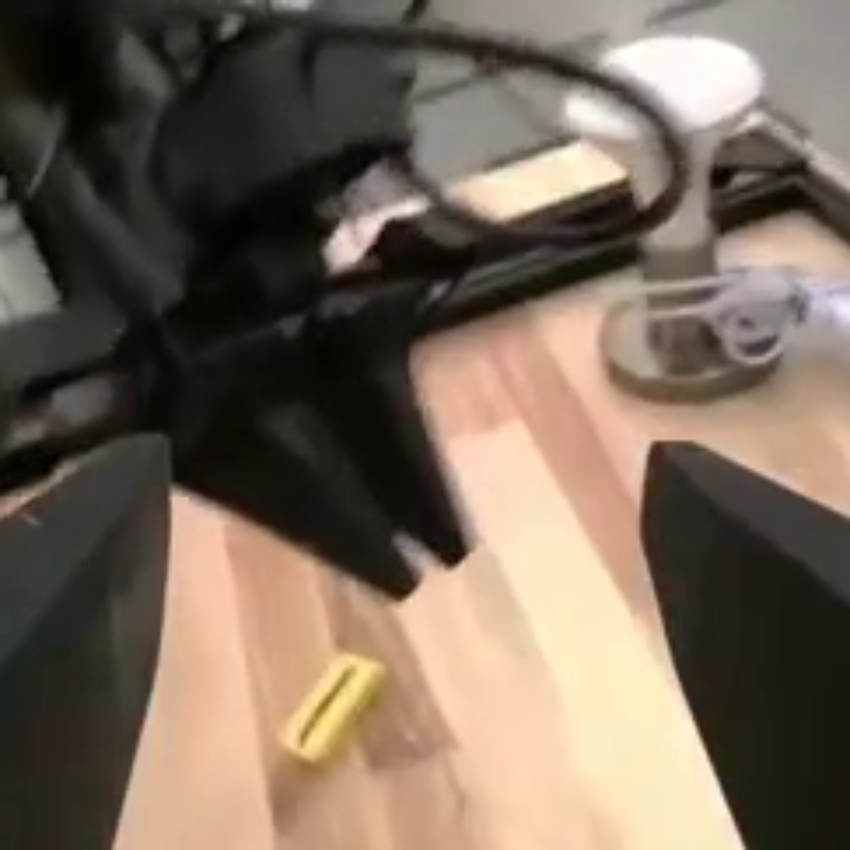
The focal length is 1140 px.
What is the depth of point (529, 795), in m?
0.45
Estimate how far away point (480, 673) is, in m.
0.51
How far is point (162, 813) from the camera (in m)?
0.49
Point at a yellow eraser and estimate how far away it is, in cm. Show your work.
Pixel: (337, 704)
Opposite edges: (295, 757), (368, 663)
Apparent size = √((368 - 295)² + (757 - 663)²) = 119 px
Actual size ≈ 5.2 cm
Distance from the camera = focal length · actual size / apparent size = 1140 · 5.2 / 119 = 49.8 cm
